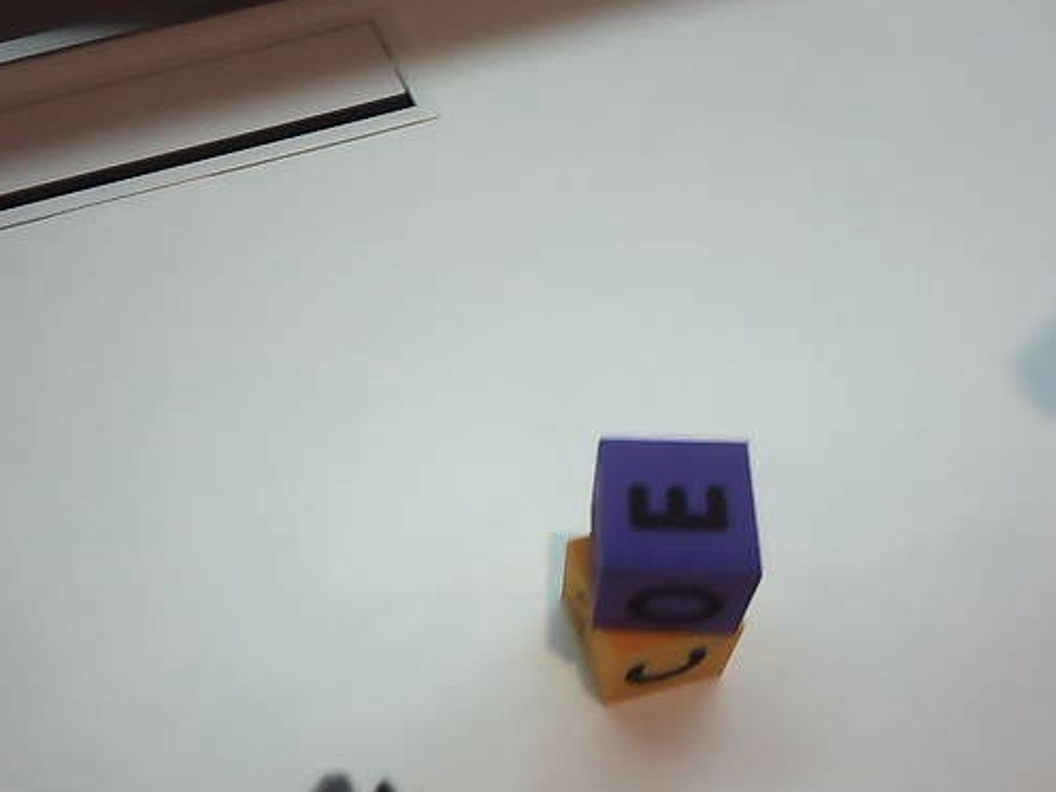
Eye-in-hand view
1. Estimate the purple block's real width, not how big it looks in the image.
[a] 28 mm
[b] 51 mm
b
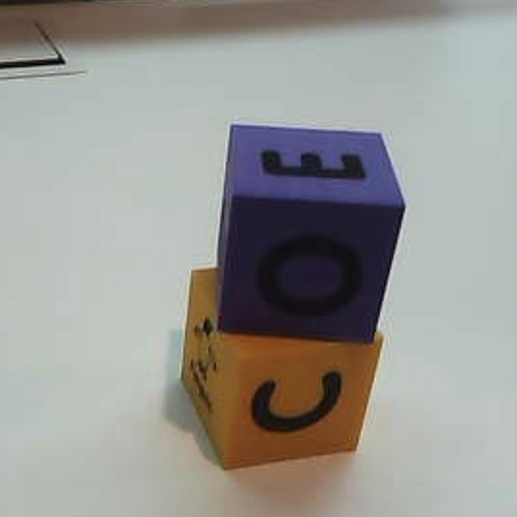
2. Estimate the block @ <311, 222>'s real width, not how big it looks in the image.
[a] 52 mm
[b] 97 mm
[c] 28 mm
a
